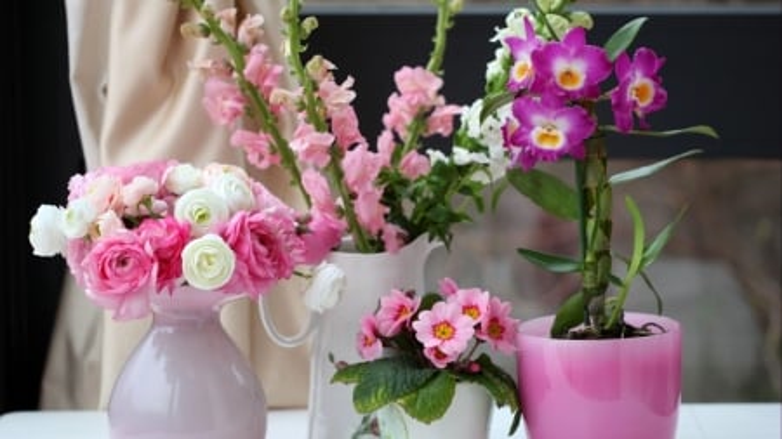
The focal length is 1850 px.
distance camera the orchid plant pot rim
Answer in m. Round it. Answer: 1.5m.
Tell me the distance from the viewpoint to the green stem at (x=595, y=228). Answer in m. Round it. Answer: 1.5m.
How far from the camera would you say the pink ranunculus at (x=120, y=275) is, in m? Round it. Answer: 1.4m.
I want to know how far the bouquet of white and pink flowers at (x=172, y=233) is from the camera. Answer in m. Round it. Answer: 1.4m.
Determine whether the green leaf at (x=383, y=380) is located at a distance greater than 2.4m from the camera. Answer: Nope.
With the spot at pixel (x=523, y=342) as zero, what's the depth of the spot at pixel (x=108, y=4), in m? Round it. Answer: 0.3m.
